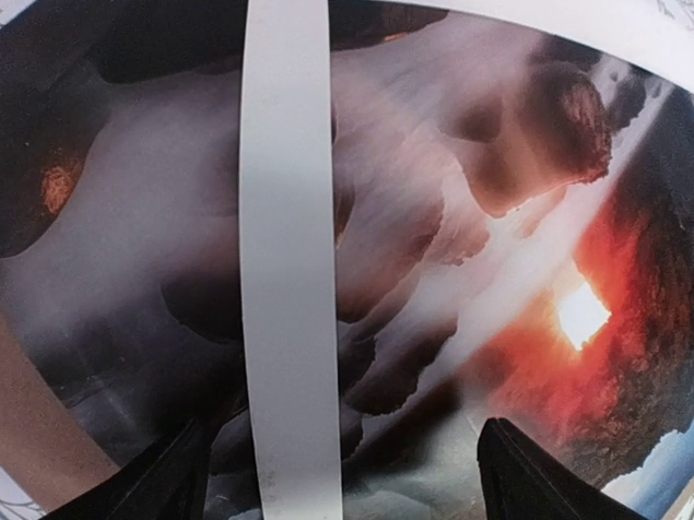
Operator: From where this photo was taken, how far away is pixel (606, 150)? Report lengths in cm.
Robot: About 11.5cm.
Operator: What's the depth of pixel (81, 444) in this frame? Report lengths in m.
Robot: About 0.090m.
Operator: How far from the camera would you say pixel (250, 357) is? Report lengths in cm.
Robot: About 9.7cm.
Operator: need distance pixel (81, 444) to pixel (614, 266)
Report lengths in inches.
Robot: About 7.8in.
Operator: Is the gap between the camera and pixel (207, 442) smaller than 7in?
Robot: Yes.
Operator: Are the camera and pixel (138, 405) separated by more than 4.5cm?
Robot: Yes.
